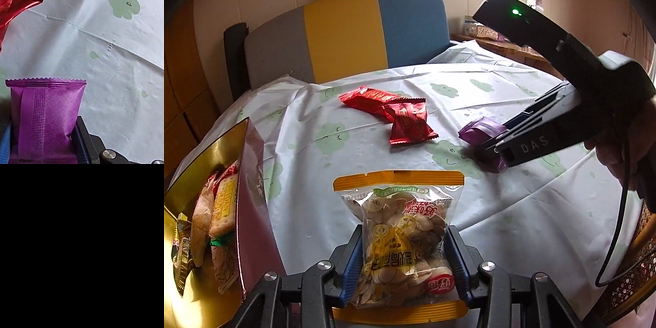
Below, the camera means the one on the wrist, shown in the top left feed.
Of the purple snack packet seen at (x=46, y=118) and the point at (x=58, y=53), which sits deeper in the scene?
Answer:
point at (x=58, y=53)
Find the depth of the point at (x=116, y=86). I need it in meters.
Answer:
0.151
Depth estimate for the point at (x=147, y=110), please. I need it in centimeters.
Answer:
15.4
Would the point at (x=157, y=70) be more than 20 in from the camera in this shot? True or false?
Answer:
False.
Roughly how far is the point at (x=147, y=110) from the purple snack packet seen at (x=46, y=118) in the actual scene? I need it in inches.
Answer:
3.9
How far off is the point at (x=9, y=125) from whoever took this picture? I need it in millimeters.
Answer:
98
